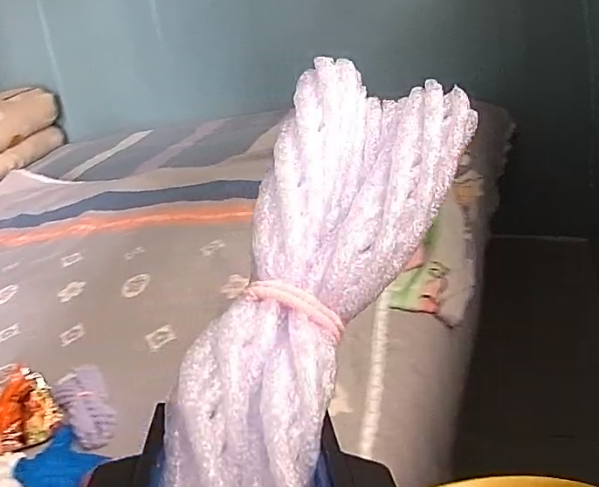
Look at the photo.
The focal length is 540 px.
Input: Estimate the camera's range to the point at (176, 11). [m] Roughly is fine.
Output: Approximately 1.81 meters.
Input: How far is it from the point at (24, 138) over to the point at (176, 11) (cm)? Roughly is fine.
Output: Approximately 81 centimeters.
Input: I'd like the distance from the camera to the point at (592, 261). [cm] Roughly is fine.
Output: Approximately 150 centimeters.
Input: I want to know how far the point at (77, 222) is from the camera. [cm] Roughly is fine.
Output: Approximately 103 centimeters.
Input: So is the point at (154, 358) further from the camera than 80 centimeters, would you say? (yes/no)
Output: No.
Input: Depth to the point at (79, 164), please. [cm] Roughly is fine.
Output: Approximately 173 centimeters.
